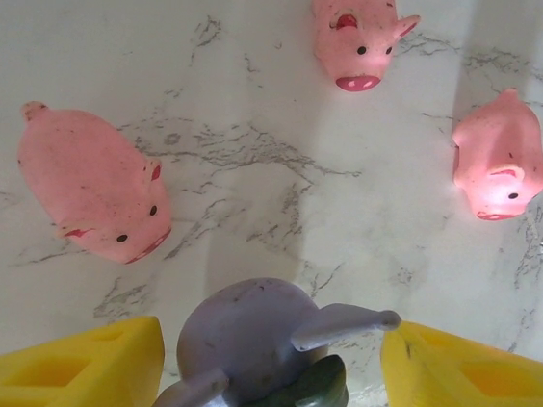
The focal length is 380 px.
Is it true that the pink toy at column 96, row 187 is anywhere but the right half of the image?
Yes.
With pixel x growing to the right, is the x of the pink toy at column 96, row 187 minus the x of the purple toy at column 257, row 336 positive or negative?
Negative.
